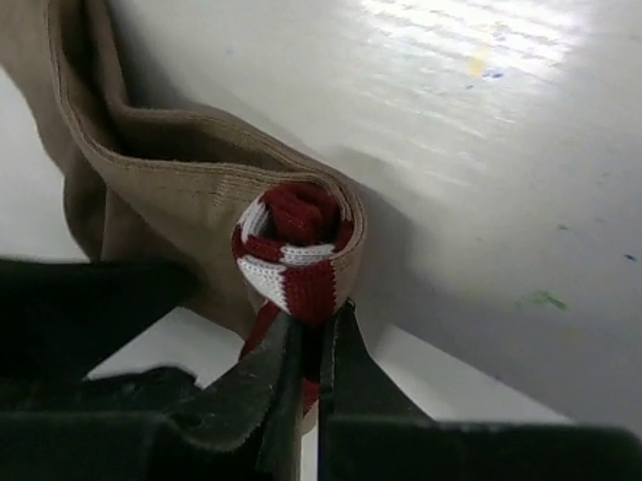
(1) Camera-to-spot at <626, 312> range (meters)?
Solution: 0.11
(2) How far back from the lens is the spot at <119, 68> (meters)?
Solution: 0.16
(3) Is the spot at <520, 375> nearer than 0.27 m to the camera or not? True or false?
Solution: True.
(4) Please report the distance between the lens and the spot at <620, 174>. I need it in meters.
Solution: 0.10
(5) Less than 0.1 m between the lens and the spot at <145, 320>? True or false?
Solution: False.
